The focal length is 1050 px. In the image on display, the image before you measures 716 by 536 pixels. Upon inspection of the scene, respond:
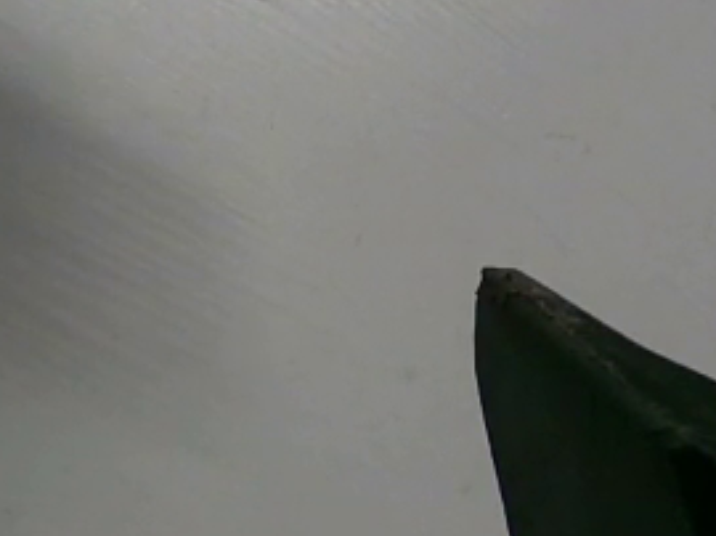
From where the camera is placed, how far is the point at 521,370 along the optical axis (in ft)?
0.428

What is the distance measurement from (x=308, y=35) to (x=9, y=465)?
14.5 centimetres

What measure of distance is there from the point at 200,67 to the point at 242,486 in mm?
128

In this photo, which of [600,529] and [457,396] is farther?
[457,396]

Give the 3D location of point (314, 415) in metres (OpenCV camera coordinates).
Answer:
(-0.014, 0.043, 0.316)

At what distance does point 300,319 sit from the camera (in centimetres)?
30.3

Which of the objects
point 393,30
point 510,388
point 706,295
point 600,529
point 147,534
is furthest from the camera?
point 706,295

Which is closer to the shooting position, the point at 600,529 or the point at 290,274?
the point at 600,529

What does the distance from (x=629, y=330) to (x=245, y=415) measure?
126 mm

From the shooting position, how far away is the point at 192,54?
10.34 inches

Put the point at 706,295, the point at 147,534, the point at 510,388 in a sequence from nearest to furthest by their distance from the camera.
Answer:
the point at 510,388, the point at 147,534, the point at 706,295

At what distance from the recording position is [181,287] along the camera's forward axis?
0.938 ft

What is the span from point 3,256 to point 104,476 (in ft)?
0.243

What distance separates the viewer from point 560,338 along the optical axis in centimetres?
11.7

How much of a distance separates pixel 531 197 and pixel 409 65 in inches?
2.29

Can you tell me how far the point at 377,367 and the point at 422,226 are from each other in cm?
4.5

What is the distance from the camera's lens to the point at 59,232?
0.268 meters

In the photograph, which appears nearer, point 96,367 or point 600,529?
point 600,529

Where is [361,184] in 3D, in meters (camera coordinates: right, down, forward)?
(0.001, -0.024, 0.294)

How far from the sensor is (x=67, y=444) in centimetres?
29.1

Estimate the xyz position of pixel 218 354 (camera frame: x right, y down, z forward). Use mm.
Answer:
(-40, 24, 298)

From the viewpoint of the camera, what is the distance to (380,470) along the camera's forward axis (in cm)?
33.2

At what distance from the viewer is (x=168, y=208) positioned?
0.276m
